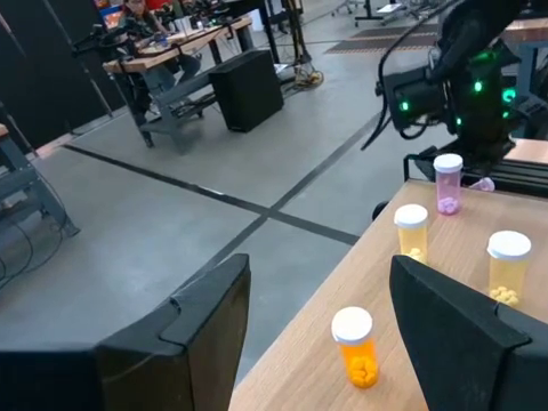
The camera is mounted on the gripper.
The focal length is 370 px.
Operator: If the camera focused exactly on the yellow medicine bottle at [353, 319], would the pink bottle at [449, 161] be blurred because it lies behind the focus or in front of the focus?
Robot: behind the focus
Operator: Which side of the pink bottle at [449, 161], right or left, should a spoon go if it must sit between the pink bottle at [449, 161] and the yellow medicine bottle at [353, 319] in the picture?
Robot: left
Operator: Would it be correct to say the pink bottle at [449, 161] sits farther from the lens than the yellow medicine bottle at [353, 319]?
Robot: yes
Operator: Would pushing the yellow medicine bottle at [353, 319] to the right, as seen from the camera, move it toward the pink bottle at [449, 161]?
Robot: yes
